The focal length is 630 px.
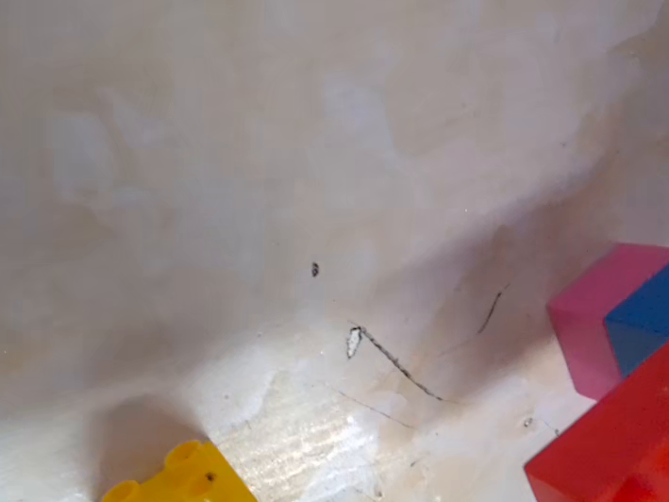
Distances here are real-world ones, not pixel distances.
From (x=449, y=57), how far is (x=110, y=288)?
9.8cm

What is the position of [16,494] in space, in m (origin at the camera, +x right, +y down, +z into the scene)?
(-0.069, 0.050, 0.125)

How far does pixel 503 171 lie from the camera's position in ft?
0.590

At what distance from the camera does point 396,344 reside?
0.554ft

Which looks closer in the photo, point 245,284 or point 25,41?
point 25,41

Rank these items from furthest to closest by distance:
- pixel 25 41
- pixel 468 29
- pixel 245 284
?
pixel 468 29
pixel 245 284
pixel 25 41

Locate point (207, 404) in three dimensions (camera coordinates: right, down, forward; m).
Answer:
(-0.031, 0.034, 0.145)

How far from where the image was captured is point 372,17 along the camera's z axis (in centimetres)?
15.7

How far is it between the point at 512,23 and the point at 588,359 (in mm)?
87

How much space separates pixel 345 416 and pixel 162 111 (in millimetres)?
84

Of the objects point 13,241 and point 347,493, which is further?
point 347,493

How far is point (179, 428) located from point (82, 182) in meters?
0.057

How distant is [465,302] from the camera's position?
0.585 ft

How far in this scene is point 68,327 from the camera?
128 millimetres

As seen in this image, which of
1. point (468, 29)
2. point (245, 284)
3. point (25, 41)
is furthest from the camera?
point (468, 29)

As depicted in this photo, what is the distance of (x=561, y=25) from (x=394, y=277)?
0.251 feet

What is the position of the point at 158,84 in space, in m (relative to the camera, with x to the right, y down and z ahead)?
(-0.038, -0.033, 0.134)

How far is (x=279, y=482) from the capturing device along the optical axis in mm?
156

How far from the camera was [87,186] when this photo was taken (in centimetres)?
12.9

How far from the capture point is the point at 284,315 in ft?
0.501

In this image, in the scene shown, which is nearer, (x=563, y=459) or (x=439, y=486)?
(x=563, y=459)

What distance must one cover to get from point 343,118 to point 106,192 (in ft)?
0.191

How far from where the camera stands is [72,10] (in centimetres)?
12.5
